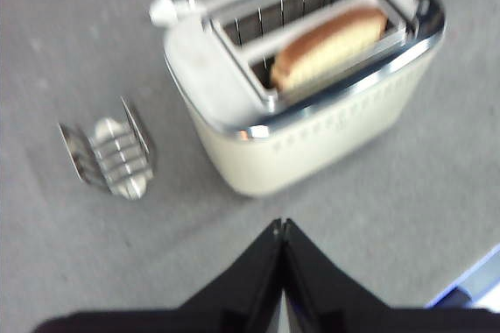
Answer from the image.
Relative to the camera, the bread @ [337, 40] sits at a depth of 338 mm.
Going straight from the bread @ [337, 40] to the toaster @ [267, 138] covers 104 mm.
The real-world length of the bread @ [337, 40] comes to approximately 122 mm.
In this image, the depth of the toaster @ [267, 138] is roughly 318 mm.
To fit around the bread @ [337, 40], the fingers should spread 37 mm.
